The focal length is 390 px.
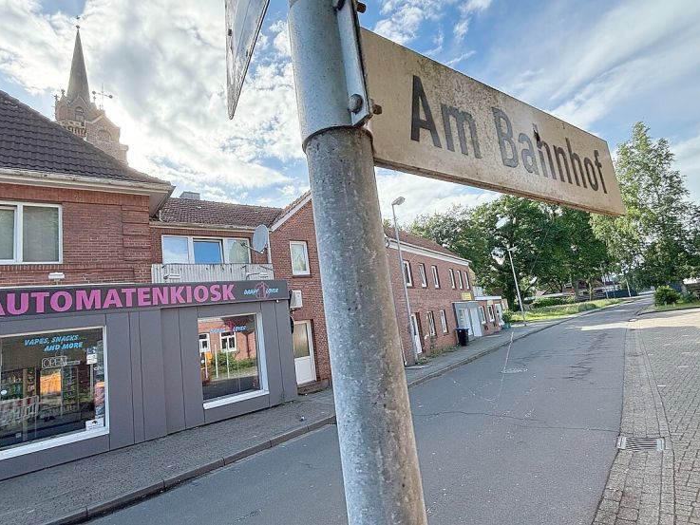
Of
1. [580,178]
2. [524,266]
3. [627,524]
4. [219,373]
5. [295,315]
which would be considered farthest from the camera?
[524,266]

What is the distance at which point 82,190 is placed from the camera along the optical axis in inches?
394

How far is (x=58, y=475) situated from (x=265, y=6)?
973cm

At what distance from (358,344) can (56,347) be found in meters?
10.7

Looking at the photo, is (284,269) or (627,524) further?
(284,269)

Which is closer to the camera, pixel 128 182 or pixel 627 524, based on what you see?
pixel 627 524

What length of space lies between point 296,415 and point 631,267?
1423 inches

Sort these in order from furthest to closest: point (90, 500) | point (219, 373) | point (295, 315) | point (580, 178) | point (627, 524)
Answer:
point (295, 315)
point (219, 373)
point (90, 500)
point (627, 524)
point (580, 178)

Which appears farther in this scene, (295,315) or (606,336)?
(606,336)

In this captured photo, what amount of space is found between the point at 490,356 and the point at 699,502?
15.4 m

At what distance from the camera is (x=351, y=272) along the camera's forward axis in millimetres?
923

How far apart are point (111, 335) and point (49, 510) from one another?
4.11 m

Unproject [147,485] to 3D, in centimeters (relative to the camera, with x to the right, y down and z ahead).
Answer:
(-333, 368, 652)

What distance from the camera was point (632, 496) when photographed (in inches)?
167

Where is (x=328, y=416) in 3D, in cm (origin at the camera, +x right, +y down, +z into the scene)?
(-56, 398, 1012)

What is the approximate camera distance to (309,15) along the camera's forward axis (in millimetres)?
1087

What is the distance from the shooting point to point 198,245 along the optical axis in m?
13.6

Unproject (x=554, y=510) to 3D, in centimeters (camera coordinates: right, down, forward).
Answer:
(222, 269, 419)

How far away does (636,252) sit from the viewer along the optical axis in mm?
33777

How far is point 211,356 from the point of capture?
453 inches

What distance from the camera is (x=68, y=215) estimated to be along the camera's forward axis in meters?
9.77

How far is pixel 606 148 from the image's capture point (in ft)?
7.25

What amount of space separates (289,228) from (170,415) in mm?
8146
